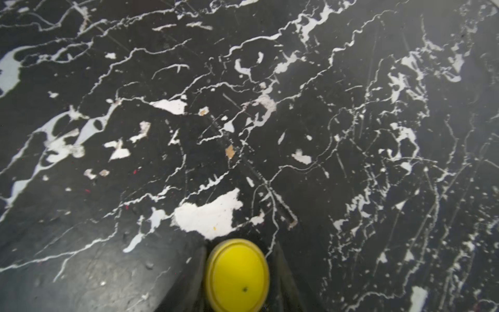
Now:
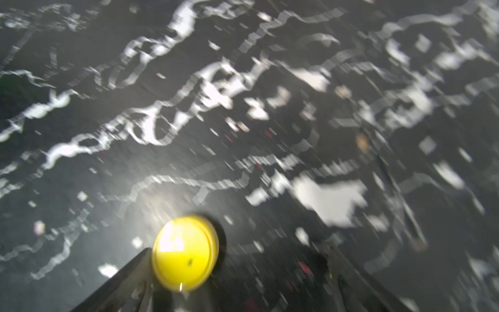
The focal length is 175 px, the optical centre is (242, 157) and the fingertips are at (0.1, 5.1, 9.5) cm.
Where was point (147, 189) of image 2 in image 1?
out of view
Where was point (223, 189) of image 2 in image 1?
[86, 249]
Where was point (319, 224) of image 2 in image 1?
[201, 241]
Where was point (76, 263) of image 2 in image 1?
out of view
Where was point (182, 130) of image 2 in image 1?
[19, 199]
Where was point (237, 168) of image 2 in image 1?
[101, 219]
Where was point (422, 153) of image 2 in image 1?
[277, 144]
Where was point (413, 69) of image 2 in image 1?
[258, 80]
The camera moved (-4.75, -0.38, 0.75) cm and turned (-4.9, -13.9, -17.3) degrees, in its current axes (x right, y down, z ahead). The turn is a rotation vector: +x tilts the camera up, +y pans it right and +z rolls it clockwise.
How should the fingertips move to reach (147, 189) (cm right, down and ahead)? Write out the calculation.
In image 1: out of view, so can't triangulate
Depth by eye ≈ 9.5 cm
Right of the camera = (x − centre x) × depth / focal length = (147 − 242) × 9.5 / 175 = -5.2 cm
Down from the camera = (y − centre y) × depth / focal length = (189 − 157) × 9.5 / 175 = 1.7 cm
Offset = (right, down, depth) − fingertips = (-5.2, 1.7, 9.5) − (0.1, 5.1, 9.5) = (-5.3, -3.4, 0.0) cm
If I closed now, would that point be between the fingertips? no
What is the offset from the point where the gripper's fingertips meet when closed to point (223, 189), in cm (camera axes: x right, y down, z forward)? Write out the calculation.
In image 1: (86, 249)
Lens distortion: small
With the camera's turn undone = (86, 249) rotated by (4.9, 13.9, 17.3) degrees = (139, 183)
Shift in x = 139 − 223 = -84 px
Pixels from centre = 139 − 242 = -103 px
Depth = (focal length × move right − pixels from centre × move ahead) / shift = (175 × (-4.75) − (-103) × 0.75) / (-84) = (-831.25 − (-77.25)) / (-84) = -754 / (-84) = 9.0 cm
Right of the camera = (x − centre x) × depth / focal length = (223 − 242) × 9.0 / 175 = -1.0 cm
Down from the camera = (y − centre y) × depth / focal length = (189 − 157) × 9.0 / 175 = 1.6 cm
Offset = (right, down, depth) − fingertips = (-1.0, 1.6, 9.0) − (0.1, 5.1, 9.5) = (-1.1, -3.5, -0.5) cm
If I closed now, would that point be between the fingertips? no
